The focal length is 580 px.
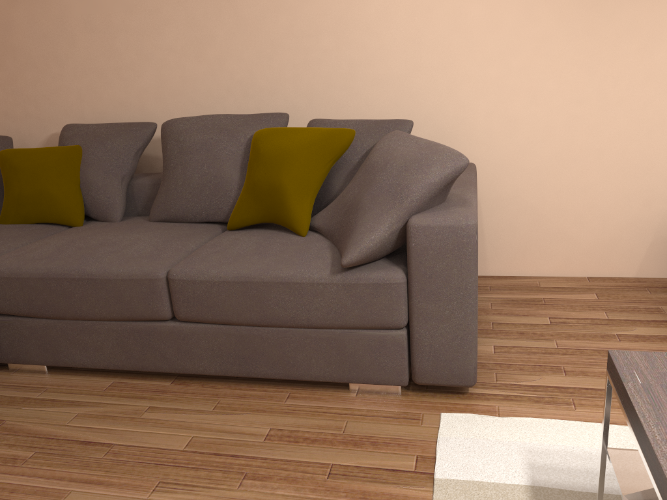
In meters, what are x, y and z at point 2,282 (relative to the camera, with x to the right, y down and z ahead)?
(-1.52, 0.15, 2.65)

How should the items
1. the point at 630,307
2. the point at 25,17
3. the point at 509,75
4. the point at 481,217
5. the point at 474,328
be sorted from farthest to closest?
the point at 25,17, the point at 481,217, the point at 509,75, the point at 630,307, the point at 474,328

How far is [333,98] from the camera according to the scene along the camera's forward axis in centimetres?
351

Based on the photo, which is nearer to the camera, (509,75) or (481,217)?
(509,75)

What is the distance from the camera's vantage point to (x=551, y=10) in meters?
3.10

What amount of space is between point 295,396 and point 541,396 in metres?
1.01

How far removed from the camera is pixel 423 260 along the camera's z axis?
2176mm

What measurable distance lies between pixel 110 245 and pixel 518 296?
7.22 ft

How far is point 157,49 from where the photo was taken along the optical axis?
12.0 ft

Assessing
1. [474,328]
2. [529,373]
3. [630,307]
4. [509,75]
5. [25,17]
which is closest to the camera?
[474,328]

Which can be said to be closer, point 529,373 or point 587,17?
point 529,373

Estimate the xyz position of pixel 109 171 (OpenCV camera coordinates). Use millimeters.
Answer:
(-1313, -459, 3381)

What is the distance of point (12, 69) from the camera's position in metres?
3.94

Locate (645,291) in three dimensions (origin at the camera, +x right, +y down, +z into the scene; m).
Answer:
(1.74, 0.23, 3.22)

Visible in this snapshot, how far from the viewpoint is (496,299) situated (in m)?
3.26

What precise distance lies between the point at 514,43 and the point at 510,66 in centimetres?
12

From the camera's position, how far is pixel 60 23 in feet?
12.3

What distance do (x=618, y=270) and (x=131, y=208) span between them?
2.96 metres

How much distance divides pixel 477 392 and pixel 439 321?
38 cm

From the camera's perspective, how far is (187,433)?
2246 mm

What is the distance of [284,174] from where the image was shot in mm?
2693

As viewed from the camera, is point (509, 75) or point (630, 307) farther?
point (509, 75)

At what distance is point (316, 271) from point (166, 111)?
204 cm
